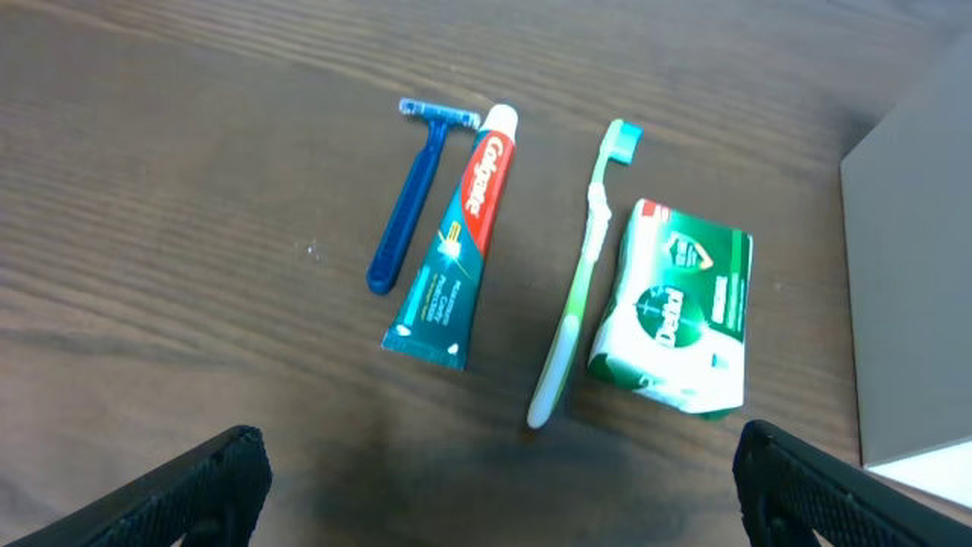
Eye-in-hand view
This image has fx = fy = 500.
Is the green soap pack near <670, 342>'s width under 2.1 cm?
No

distance from camera to the toothbrush near <623, 135>?
It's roughly 27.9 cm from the lens.

how far away is the toothpaste tube near <430, 331> from the camera in this shot
That's 20.3 cm.

Nearer to camera: the green soap pack near <670, 342>, or the blue razor near <444, 116>?
Pretty sure it's the green soap pack.

What's the straight distance from the toothbrush near <623, 135> over to the toothpaste tube near <430, 331>?
Best guess: 16.2 cm.

